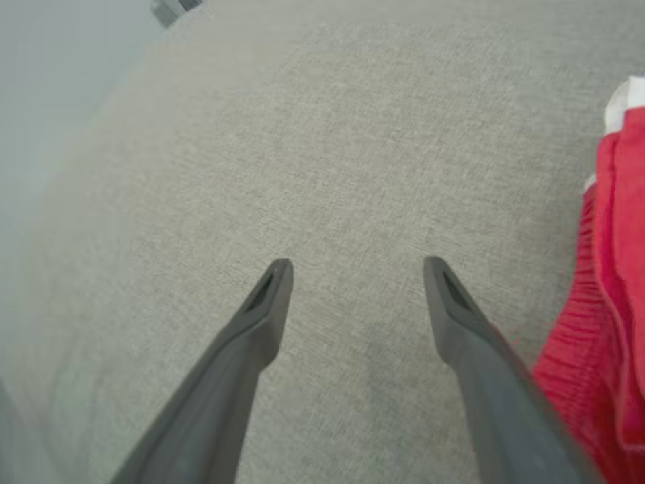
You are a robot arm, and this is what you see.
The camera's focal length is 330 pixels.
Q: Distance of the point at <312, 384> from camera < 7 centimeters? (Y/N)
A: N.
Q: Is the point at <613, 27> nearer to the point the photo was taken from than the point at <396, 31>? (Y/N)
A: Y.
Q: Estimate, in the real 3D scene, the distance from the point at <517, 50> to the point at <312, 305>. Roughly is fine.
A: Around 20 centimeters.
